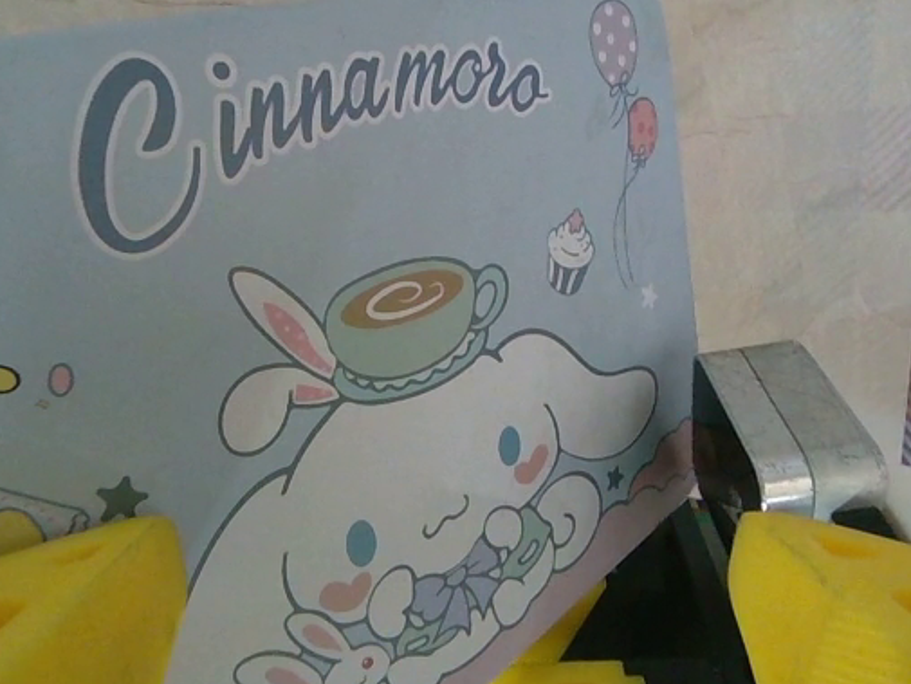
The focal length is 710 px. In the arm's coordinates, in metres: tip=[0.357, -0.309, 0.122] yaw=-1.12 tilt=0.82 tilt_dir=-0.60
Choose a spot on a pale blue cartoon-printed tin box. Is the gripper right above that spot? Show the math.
Pale blue cartoon-printed tin box: at (312, 282)
Going straight down, the gripper lands at: (352, 501)
Gap right in the picture ≈ -0.008 m
Gap up in the picture ≈ 0.035 m
Picture right, in the arm's axes = (cos(yaw), sin(yaw)) = (cos(-1.12), sin(-1.12)) = (0.436, -0.900)
Picture up, in the arm's axes = (-sin(yaw), cos(yaw)) = (0.900, 0.436)
Move = gap right · picture right + gap up · picture up = -0.008 · (0.436, -0.900) + 0.035 · (0.900, 0.436) = (0.028, 0.022) m
Goal = tip + move = (0.357, -0.309) + (0.028, 0.022) = (0.385, -0.287) m
Distance to move = √(0.028² + 0.022²) = 0.036 m
Lined up (within 0.02 m)? 0.036 ≥ 0.02, so no
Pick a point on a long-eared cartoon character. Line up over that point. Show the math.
Long-eared cartoon character: at (426, 515)
Going straight down, the gripper lands at: (352, 501)
Gap right in the picture ≈ 0.016 m
Gap up in the picture ≈ -0.007 m
Picture right, in the arm's axes = (cos(yaw), sin(yaw)) = (cos(-1.12), sin(-1.12)) = (0.436, -0.900)
Picture up, in the arm's axes = (-sin(yaw), cos(yaw)) = (0.900, 0.436)
Move = gap right · picture right + gap up · picture up = 0.016 · (0.436, -0.900) + (-0.007) · (0.900, 0.436) = (0.001, -0.017) m
Goal = tip + move = (0.357, -0.309) + (0.001, -0.017) = (0.358, -0.326) m
Distance to move = √(0.001² + (-0.017)²) = 0.017 m
Lined up already (within 0.02 m)? 0.017 < 0.02, so yes
